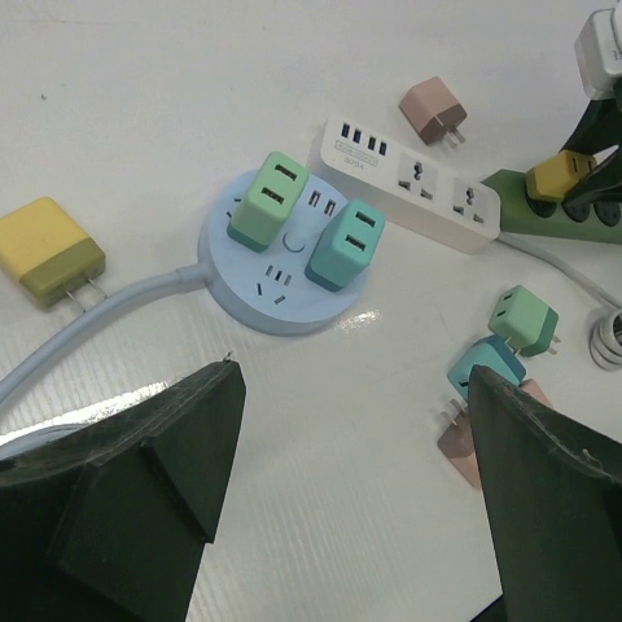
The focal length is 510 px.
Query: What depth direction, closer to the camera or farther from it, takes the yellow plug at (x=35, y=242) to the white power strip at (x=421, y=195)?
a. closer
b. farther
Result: b.
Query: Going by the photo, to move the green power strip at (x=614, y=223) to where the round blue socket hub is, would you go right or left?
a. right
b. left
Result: b.
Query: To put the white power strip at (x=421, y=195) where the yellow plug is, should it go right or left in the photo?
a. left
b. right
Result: a.
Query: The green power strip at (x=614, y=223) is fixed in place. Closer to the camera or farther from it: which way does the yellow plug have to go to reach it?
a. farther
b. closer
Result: a.
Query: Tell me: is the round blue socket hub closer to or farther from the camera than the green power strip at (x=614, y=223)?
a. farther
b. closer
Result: b.
